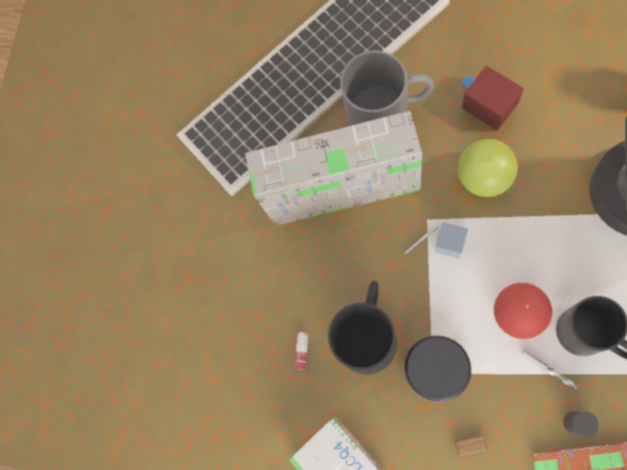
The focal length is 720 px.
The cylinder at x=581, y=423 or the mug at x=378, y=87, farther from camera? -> the mug
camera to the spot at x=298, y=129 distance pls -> 1053 mm
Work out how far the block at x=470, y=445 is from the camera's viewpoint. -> 921 mm
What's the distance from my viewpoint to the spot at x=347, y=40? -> 1073 mm
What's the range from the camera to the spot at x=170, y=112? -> 1103 mm
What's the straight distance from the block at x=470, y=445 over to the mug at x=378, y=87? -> 516 mm
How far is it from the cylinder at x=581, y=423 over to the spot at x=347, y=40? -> 617 mm
